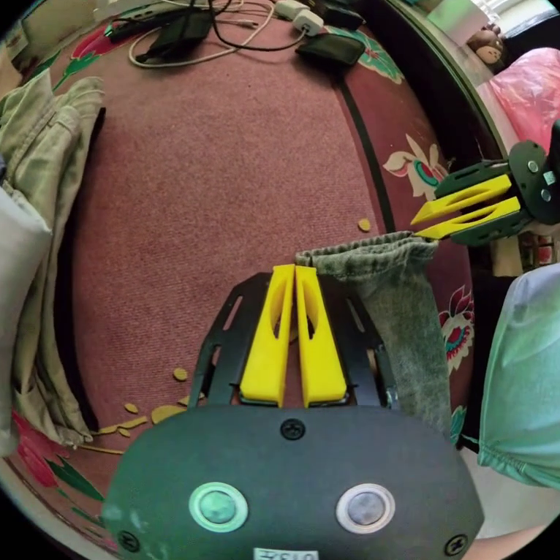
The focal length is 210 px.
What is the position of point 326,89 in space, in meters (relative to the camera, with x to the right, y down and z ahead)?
(0.085, -0.377, 0.293)

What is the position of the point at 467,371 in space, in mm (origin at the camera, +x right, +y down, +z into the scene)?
(540, 276, 409)

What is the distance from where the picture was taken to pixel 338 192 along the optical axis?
0.30 meters

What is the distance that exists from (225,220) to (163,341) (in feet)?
0.64

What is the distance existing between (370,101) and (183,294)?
0.52m

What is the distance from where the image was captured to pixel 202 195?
0.26 metres

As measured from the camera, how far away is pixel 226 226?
27.4cm

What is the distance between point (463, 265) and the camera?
15.37 inches

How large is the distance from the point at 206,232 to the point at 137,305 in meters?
0.15

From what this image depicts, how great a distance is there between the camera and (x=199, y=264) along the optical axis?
27.0 centimetres

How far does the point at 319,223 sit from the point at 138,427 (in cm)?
47.0

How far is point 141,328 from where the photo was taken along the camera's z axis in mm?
257

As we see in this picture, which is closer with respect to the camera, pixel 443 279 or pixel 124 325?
pixel 124 325

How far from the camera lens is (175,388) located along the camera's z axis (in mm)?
271

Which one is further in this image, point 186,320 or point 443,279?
point 443,279

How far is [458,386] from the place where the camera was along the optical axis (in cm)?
40.4

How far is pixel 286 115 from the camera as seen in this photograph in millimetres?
281

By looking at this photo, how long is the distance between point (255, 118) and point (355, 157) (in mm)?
185

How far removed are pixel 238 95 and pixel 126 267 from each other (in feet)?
1.08

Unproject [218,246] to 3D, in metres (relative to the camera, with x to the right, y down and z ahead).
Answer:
(-0.085, -0.045, 0.273)
